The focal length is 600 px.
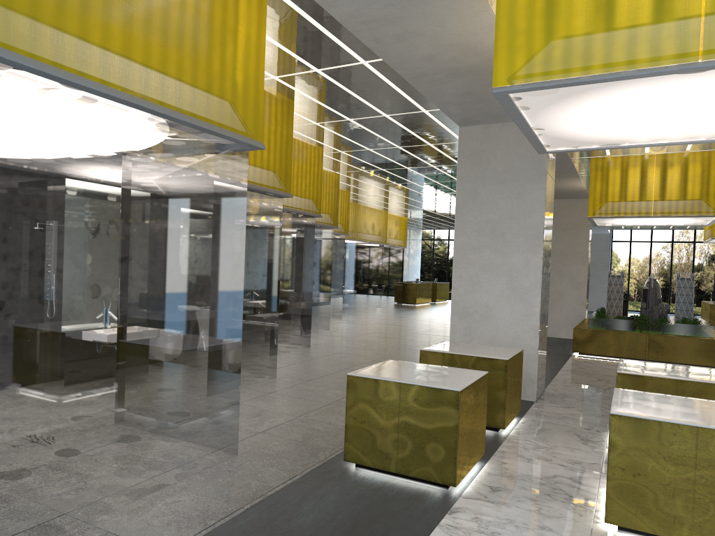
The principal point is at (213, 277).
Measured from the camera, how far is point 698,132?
22.8 ft

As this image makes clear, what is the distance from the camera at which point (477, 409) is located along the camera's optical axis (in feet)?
23.5

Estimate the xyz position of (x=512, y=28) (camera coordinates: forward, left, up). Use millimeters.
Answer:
(5542, -2800, 2309)

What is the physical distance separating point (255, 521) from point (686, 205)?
55.6ft

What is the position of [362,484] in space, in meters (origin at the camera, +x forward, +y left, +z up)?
(6.68, -1.67, -2.32)

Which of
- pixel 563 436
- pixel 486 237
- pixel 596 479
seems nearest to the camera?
pixel 596 479

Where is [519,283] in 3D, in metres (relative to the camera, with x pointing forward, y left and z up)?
(11.49, -5.92, -0.11)

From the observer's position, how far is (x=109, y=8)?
5.25 metres

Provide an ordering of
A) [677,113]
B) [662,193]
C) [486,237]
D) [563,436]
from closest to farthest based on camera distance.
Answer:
[677,113], [563,436], [486,237], [662,193]

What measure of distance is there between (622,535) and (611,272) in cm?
1685

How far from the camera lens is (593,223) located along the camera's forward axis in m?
19.2

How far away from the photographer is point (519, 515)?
5.97 meters

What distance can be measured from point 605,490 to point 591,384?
7705mm

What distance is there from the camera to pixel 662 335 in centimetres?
1683

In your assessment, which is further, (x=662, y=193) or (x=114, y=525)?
(x=662, y=193)

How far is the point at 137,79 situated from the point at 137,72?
0.21ft

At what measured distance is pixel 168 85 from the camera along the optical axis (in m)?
5.94

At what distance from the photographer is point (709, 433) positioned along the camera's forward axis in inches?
204

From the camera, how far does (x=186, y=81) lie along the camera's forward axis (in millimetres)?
6170

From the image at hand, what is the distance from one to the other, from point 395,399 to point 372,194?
22623 millimetres

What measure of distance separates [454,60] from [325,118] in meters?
5.77

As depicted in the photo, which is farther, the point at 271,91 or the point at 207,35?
the point at 271,91

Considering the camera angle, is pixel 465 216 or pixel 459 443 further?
pixel 465 216
